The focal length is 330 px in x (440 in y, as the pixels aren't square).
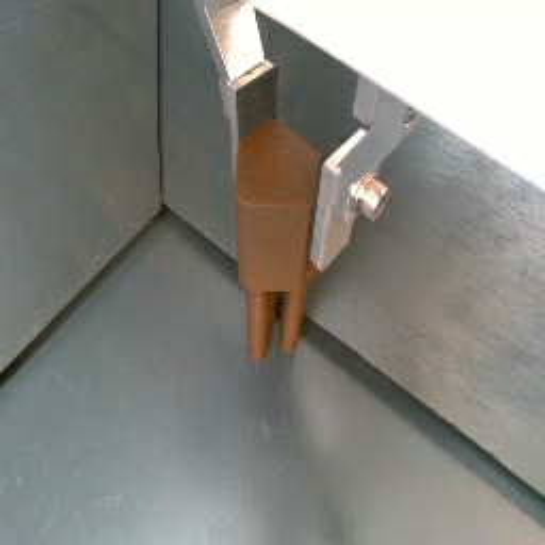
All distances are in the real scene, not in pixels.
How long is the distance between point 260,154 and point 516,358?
14.5 cm

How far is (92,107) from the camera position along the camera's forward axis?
0.714 feet

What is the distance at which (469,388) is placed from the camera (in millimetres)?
170

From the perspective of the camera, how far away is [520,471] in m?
0.16

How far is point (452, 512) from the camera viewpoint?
0.17 metres

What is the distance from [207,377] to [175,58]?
6.82 inches

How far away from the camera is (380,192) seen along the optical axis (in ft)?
0.36

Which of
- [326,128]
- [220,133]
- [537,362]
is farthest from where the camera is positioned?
[220,133]

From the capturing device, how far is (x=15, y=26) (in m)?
0.19

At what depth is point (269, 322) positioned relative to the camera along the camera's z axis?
0.636 feet

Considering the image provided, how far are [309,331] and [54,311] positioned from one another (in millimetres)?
157

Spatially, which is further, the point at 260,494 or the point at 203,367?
the point at 203,367

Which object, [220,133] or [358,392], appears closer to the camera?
[358,392]

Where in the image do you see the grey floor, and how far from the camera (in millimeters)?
(150,426), 181 millimeters

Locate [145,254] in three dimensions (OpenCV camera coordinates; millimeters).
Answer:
(-86, -11, 237)

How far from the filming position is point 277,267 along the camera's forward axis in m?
0.14

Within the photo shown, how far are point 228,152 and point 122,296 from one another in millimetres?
101

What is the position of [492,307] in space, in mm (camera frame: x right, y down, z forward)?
(114, 12, 166)
